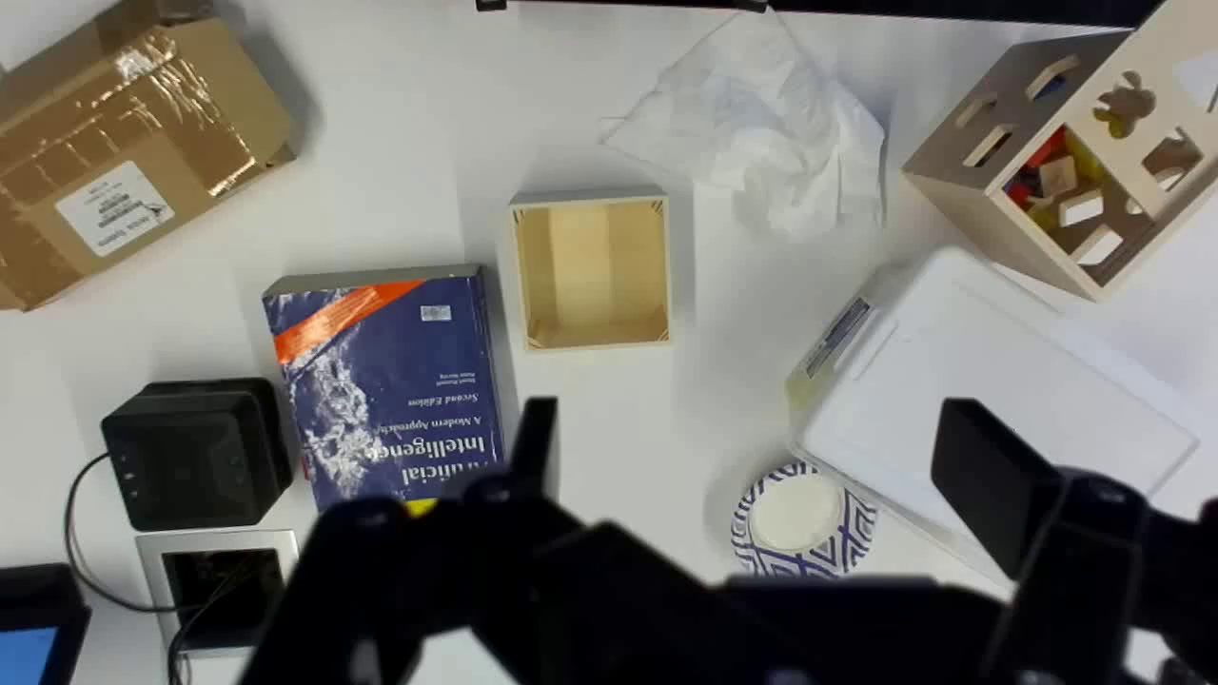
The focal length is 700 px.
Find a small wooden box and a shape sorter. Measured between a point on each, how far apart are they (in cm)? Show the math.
Small wooden box: pixel (596, 276), depth: about 65.2 cm
Shape sorter: pixel (989, 190), depth: about 50.5 cm
Offset across the image: about 29.1 cm
Depth offset = 65.2 - 50.5 = 14.7 cm
Distance = sqrt(offset across the image^2 + depth offset^2) = sqrt(29.1^2 + 14.7^2) = 32.6 cm
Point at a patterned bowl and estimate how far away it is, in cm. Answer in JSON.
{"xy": [799, 523], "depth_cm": 73.6}
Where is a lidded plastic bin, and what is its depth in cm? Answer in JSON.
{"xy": [989, 370], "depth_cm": 56.9}
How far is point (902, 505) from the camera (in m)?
0.606
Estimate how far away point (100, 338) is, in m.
0.651
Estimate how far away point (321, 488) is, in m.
0.659
